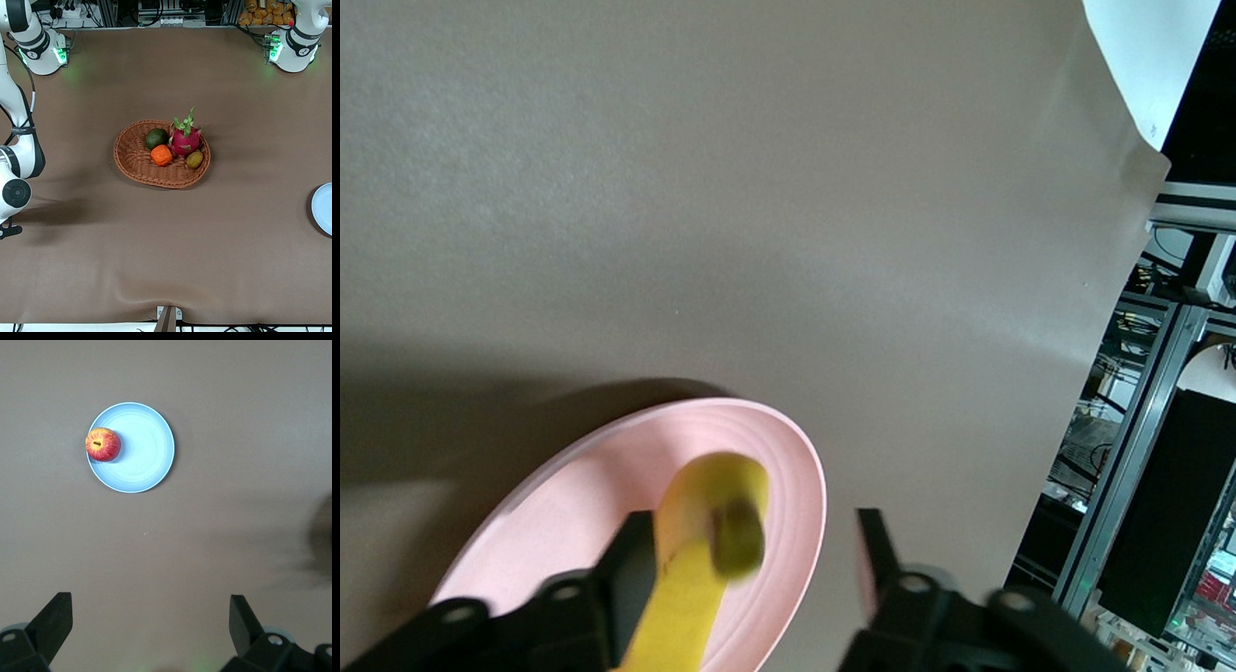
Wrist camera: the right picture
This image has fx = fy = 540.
The camera sees the banana at column 690, row 560 at a depth of 17.7 cm.
Point column 359, row 499 lies at roughly 16.7 cm from the camera.
The estimated depth of point column 535, row 530 from the camera is 20.0 cm.
The pale pink plate at column 563, row 489 lies at roughly 20.1 cm from the camera.
